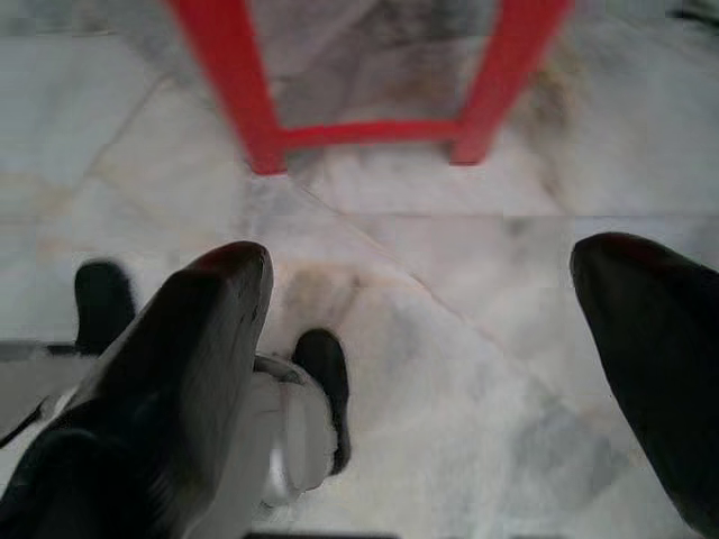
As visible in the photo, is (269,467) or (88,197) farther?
(88,197)

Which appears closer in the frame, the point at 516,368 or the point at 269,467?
the point at 269,467

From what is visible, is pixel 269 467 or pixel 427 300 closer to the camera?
pixel 269 467

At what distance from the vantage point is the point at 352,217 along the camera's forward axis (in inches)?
25.02

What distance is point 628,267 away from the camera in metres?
0.081

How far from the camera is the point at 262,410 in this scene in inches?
9.18

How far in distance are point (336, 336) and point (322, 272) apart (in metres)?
0.091

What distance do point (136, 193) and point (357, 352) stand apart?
38.3 cm

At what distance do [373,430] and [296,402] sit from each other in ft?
1.181

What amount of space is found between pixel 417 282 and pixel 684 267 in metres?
0.558

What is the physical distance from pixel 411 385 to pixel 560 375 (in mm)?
204

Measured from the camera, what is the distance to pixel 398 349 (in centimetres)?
62.5

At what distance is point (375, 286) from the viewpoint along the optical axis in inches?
24.91

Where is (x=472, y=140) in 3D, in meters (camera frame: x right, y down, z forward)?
(0.139, -0.158, 0.561)

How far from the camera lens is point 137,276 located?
2.089 feet

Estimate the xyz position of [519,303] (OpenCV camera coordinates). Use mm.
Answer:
(220, 48, 627)

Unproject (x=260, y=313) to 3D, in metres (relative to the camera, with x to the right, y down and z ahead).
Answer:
(-0.021, 0.010, 0.096)

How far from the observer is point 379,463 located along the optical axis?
2.017 ft

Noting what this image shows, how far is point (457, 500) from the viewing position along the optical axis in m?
0.612

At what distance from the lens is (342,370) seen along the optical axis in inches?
23.58

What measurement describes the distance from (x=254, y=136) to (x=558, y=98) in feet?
1.401
